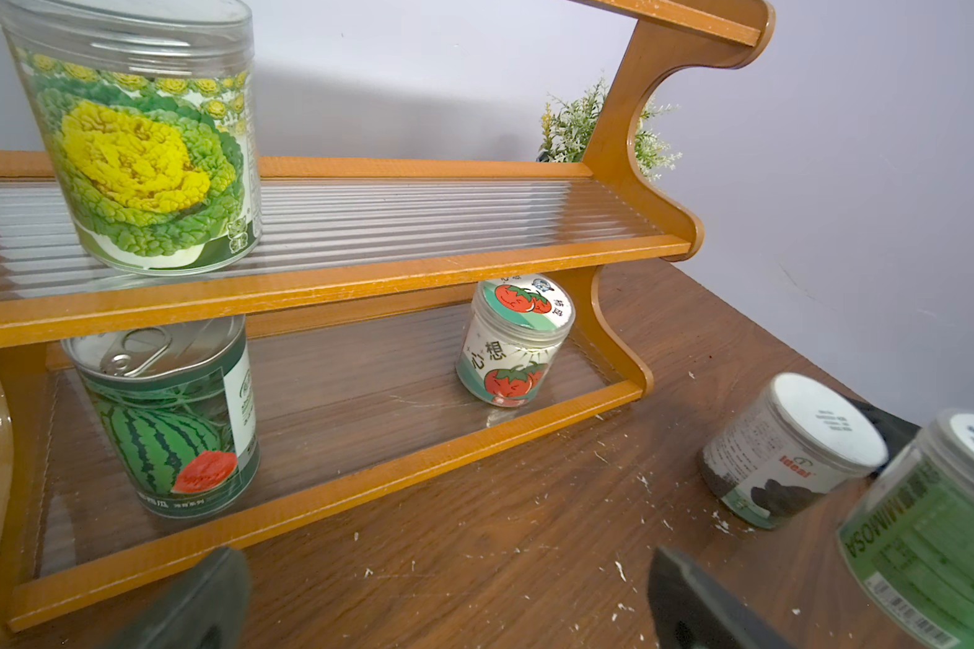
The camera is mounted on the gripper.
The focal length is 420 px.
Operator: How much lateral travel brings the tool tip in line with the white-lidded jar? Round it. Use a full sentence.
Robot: The lateral offset of the white-lidded jar from the gripper fingertips is 27 centimeters to the right.
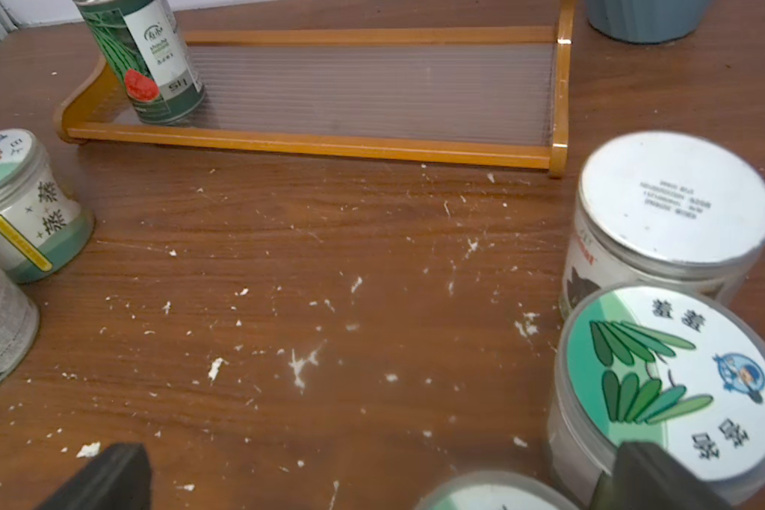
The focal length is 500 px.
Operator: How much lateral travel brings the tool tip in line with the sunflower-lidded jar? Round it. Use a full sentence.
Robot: The lateral offset of the sunflower-lidded jar from the gripper fingertips is 26 centimeters to the left.
